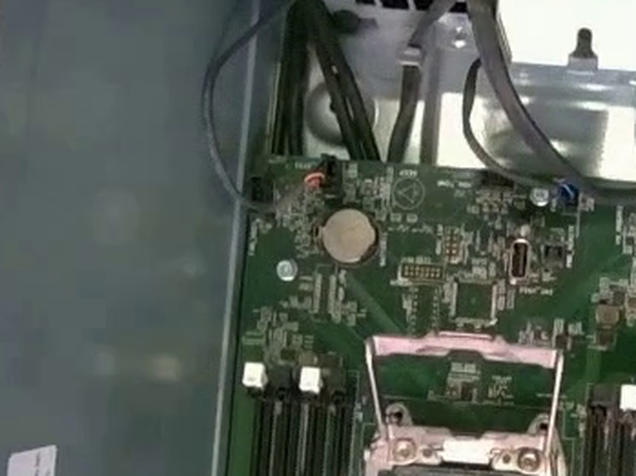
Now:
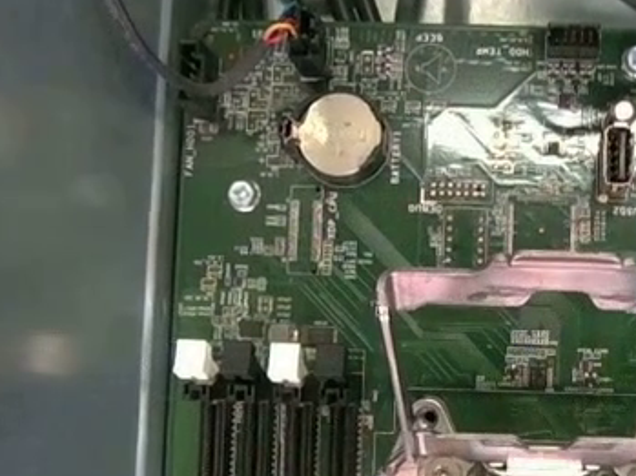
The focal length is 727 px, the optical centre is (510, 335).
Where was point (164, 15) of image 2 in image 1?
[241, 156]
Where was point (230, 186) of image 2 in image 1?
[278, 264]
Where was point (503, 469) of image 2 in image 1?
[441, 450]
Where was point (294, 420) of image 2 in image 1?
[313, 414]
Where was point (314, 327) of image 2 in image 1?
[327, 355]
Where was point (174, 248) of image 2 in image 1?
[240, 301]
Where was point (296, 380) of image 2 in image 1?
[316, 389]
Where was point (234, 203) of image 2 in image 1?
[280, 274]
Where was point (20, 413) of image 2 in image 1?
[165, 405]
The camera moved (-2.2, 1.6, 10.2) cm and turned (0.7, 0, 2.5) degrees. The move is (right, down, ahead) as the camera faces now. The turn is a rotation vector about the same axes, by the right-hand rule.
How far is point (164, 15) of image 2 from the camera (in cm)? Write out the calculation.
Match in image 1: (241, 156)
Lens distortion: small
With the camera's turn undone = (241, 156) rotated by (-0.7, 0, -2.5) degrees = (234, 177)
Shift in y = 177 - 15 = 162 px
Pixels from centre = 177 - 335 = -158 px
Depth = (focal length * move down - pixels from centre * move ahead) / shift = (727 * 1.6 - (-158) * 10.2) / 162 = (1163.2 - (-1611.6)) / 162 = 2774.8 / 162 = 17.1 cm
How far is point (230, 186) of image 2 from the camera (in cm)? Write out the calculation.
Match in image 1: (278, 264)
Lens distortion: small
With the camera's turn undone = (278, 264) rotated by (-0.7, 0, -2.5) degrees = (276, 283)
Shift in y = 283 - 186 = 97 px
Pixels from centre = 283 - 335 = -52 px
Depth = (focal length * move down - pixels from centre * move ahead) / shift = (727 * 1.6 - (-52) * 10.2) / 97 = (1163.2 - (-530.4)) / 97 = 1693.6 / 97 = 17.5 cm
